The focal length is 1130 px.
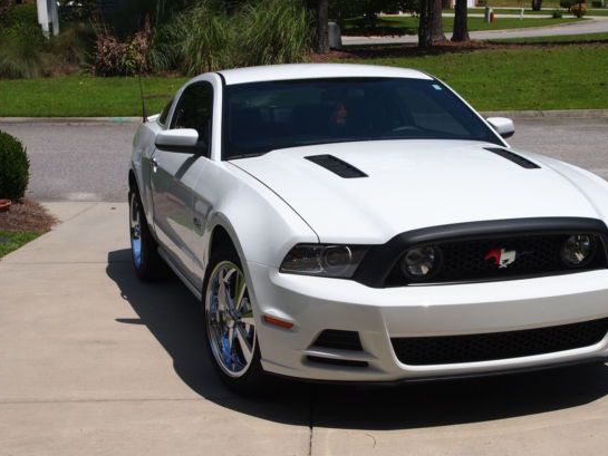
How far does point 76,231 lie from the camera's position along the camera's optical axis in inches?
398

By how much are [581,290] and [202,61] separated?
20.2 m

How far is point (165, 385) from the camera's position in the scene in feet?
19.2

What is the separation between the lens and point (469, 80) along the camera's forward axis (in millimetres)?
23273

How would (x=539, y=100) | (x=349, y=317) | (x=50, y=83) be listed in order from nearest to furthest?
1. (x=349, y=317)
2. (x=539, y=100)
3. (x=50, y=83)

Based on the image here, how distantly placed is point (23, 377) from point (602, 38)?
34.5 m

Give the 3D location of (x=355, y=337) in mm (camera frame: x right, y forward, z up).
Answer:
(223, 4905, -475)

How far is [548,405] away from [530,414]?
0.54 ft

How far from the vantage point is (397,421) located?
5.25 meters

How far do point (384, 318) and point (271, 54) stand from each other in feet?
64.4

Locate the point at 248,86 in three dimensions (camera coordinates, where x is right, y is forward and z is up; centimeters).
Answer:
(-34, 683, 86)

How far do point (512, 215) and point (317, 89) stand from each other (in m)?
2.10

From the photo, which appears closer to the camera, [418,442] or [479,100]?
[418,442]

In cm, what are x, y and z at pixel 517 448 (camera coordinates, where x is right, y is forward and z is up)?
(92, 485, -95)

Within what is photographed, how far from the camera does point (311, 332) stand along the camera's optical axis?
16.2ft

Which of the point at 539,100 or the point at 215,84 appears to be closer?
the point at 215,84

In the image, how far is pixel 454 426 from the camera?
515 centimetres

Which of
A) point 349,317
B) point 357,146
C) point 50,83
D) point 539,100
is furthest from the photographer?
point 50,83

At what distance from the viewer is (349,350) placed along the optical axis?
4953 mm

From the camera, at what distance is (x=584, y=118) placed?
18.5m

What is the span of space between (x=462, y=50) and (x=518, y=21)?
97.9 ft

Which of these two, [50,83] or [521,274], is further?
[50,83]

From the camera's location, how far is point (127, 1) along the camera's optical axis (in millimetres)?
27622
